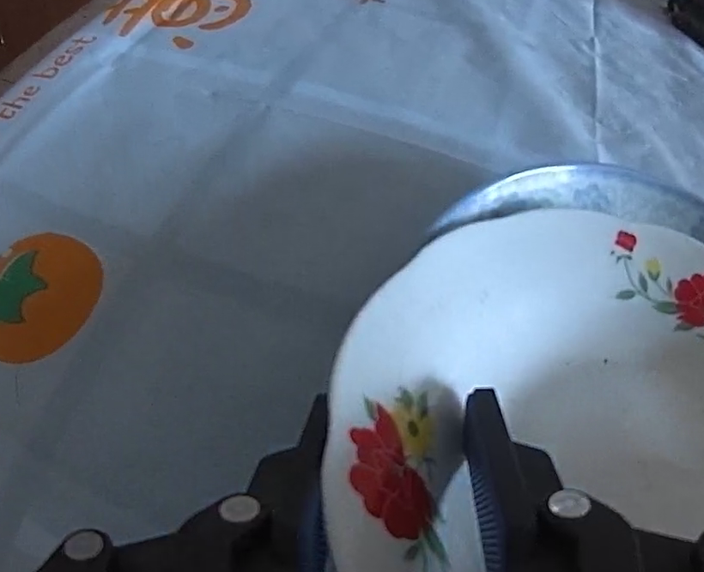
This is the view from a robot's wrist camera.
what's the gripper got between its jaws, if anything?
rim of a white floral dish
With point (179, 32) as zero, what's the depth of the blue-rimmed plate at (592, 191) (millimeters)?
-83
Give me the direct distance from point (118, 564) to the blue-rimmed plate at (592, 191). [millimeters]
176
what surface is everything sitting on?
It's a pale, creased cloth or sheet with orange printing on it.
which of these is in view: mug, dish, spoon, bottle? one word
dish
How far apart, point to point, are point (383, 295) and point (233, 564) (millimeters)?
74
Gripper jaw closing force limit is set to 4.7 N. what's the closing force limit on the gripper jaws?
4.7 N
